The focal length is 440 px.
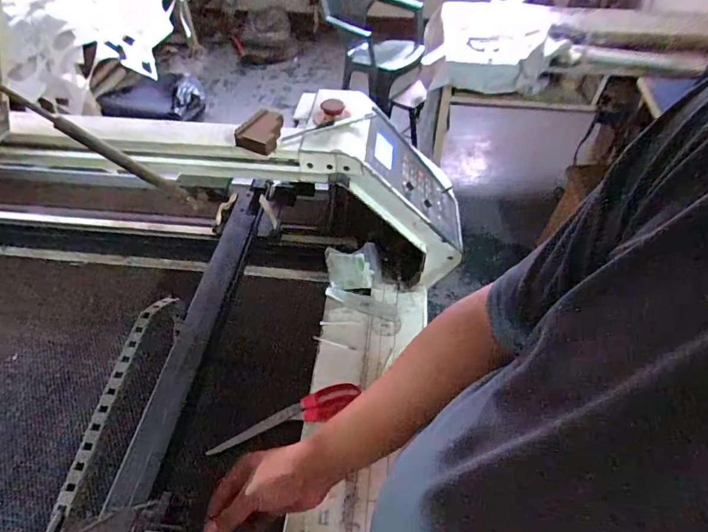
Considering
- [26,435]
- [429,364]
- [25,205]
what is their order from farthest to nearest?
[25,205]
[26,435]
[429,364]

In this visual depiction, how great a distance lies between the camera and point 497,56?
190.0 cm

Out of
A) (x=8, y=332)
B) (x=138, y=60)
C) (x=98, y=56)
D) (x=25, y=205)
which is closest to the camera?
(x=8, y=332)

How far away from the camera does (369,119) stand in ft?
2.310

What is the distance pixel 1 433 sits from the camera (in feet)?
2.173

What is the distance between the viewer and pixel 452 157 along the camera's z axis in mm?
2694

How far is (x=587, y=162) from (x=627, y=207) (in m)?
1.932

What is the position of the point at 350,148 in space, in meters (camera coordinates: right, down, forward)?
(-0.006, -0.178, 0.658)

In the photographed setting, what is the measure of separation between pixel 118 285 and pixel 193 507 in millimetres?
449

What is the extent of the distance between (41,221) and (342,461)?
782 mm

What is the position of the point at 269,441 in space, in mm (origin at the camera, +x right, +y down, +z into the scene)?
(-127, 264, 657)

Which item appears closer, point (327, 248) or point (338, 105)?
point (338, 105)

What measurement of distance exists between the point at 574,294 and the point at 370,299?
1.822 ft

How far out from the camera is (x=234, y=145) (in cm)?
64.9

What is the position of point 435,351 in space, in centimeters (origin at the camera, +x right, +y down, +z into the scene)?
(9.5, 9.9, 50.6)

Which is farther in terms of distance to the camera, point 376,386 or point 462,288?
point 462,288

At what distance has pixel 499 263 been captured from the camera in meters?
2.058

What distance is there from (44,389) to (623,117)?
2.294 meters

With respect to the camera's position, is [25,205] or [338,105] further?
[25,205]

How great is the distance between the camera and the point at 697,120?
0.249m

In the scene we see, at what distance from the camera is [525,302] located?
1.296 ft

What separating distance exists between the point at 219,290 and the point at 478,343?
0.439 metres

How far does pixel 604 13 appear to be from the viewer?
2.193m
